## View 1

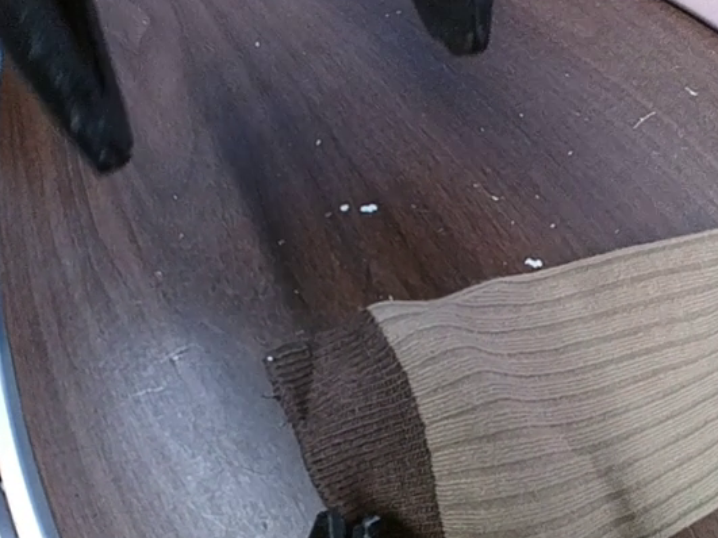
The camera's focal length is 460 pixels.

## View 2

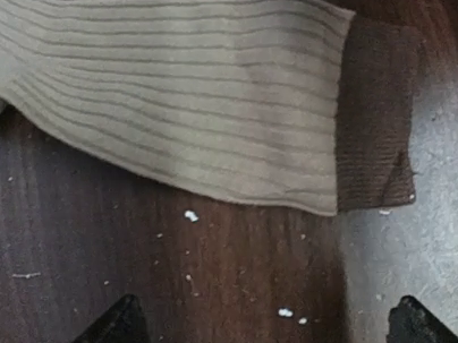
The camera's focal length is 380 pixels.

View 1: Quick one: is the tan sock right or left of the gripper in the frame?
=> Right
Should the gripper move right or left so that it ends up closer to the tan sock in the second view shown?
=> Left
